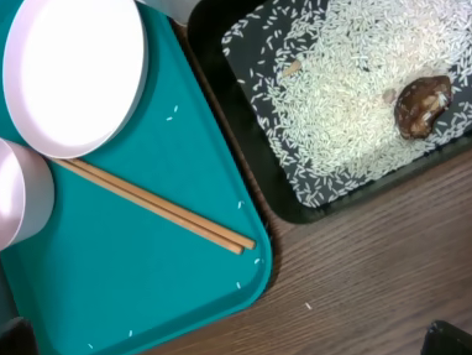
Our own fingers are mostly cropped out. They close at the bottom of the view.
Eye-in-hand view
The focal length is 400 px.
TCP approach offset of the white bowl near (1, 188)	33 centimeters
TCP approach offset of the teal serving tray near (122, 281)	25 centimeters
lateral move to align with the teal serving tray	left 10 centimeters
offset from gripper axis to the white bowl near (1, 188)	left 25 centimeters; down 11 centimeters
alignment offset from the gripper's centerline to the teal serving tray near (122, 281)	left 10 centimeters; down 17 centimeters
